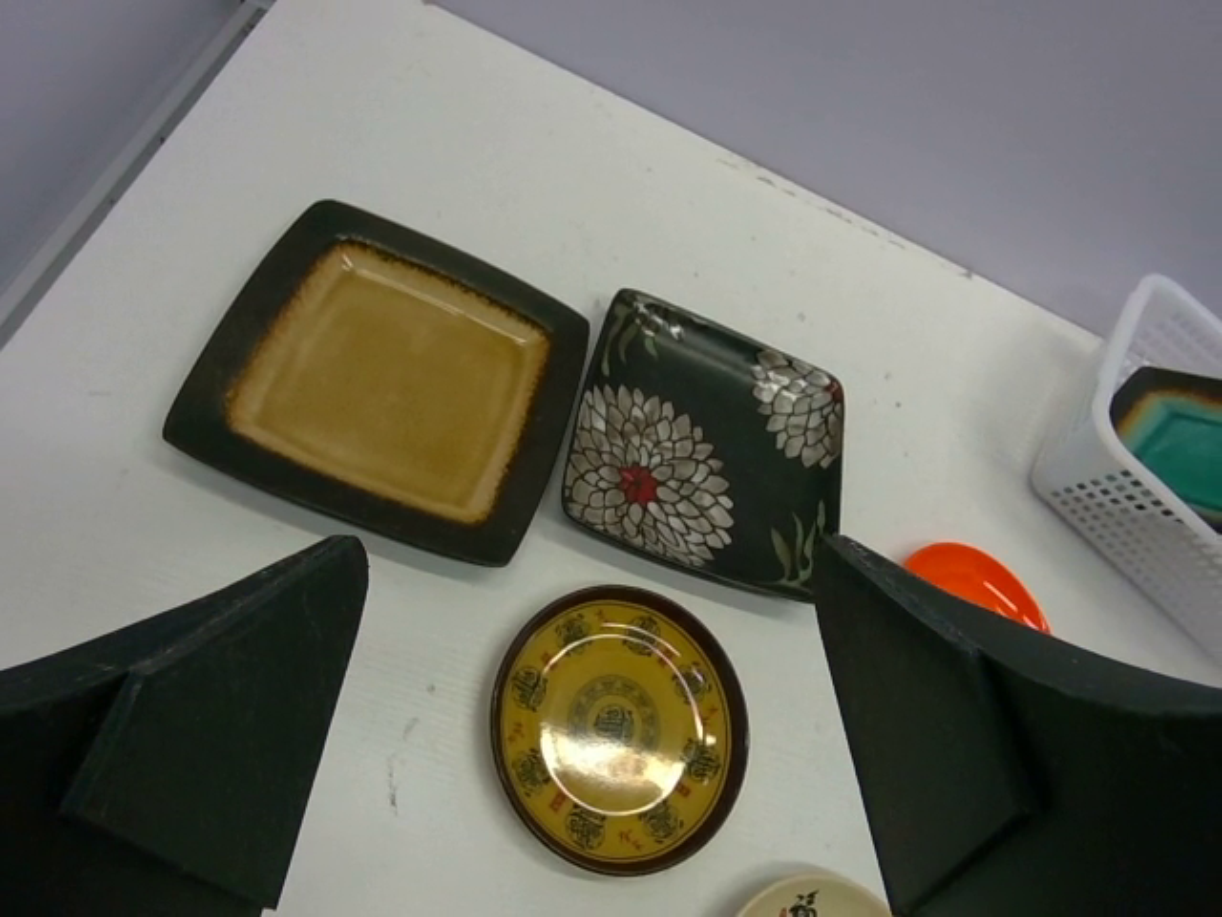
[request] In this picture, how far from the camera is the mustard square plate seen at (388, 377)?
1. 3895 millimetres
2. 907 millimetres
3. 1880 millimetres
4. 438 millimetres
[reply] 4. 438 millimetres
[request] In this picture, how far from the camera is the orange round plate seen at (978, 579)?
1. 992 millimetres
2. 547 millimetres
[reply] 2. 547 millimetres
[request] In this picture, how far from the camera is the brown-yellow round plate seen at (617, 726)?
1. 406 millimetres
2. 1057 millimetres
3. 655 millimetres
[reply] 1. 406 millimetres
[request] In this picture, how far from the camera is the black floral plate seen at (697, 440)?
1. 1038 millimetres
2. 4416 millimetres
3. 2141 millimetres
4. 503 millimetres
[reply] 4. 503 millimetres
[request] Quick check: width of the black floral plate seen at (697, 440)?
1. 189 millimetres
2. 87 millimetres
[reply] 1. 189 millimetres
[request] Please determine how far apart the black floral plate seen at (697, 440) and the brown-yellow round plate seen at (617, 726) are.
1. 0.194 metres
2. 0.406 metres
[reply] 1. 0.194 metres
